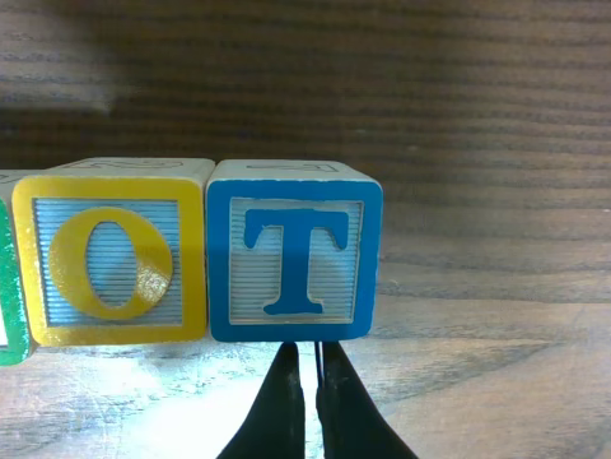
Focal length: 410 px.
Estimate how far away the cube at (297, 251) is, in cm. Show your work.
Actual span ≈ 2.9 cm
Opposite edges: (208, 251), (378, 251)
Apparent span = 378 - 208 = 170 px
Depth = focal length × actual span / apparent span = 410 × 2.9 / 170 = 7.0 cm
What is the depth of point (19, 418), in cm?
10.7
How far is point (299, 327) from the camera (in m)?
0.07
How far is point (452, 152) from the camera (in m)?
0.10
